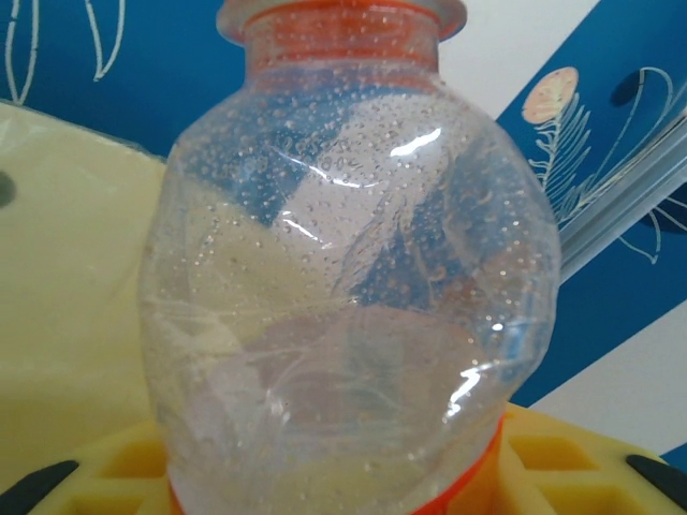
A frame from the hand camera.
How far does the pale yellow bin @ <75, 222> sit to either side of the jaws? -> left 12.9 centimetres
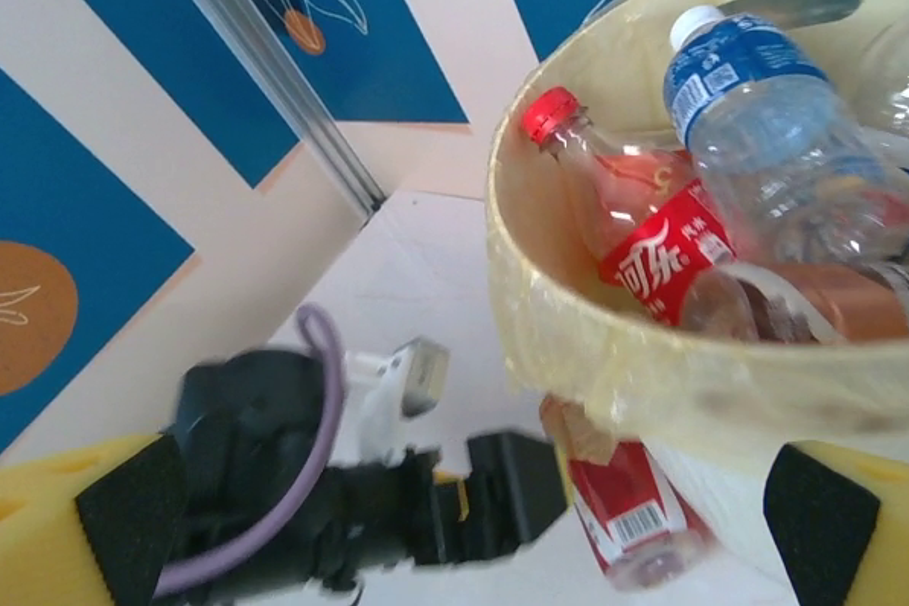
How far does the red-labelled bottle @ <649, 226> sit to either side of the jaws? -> right 7.8 centimetres
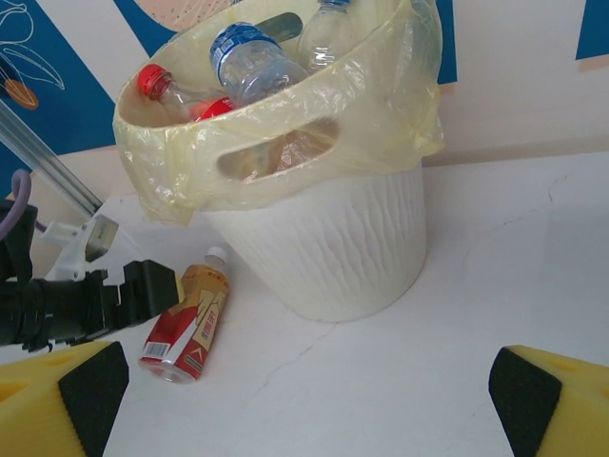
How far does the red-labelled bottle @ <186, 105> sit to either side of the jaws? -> left 11.2 centimetres
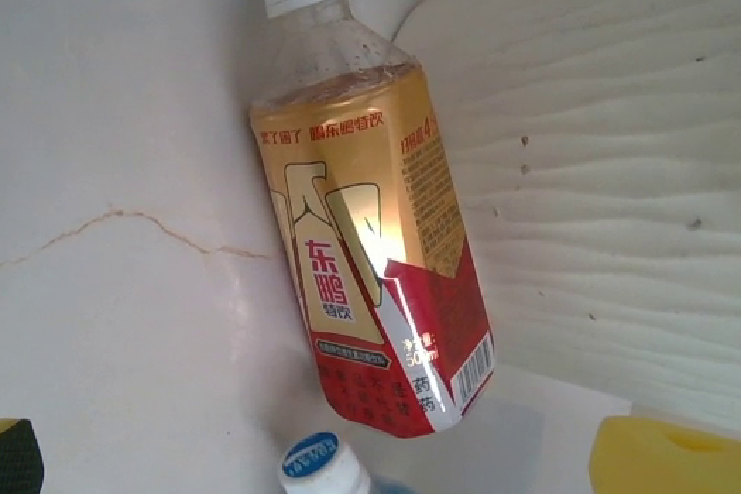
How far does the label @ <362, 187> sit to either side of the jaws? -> right 1.7 centimetres
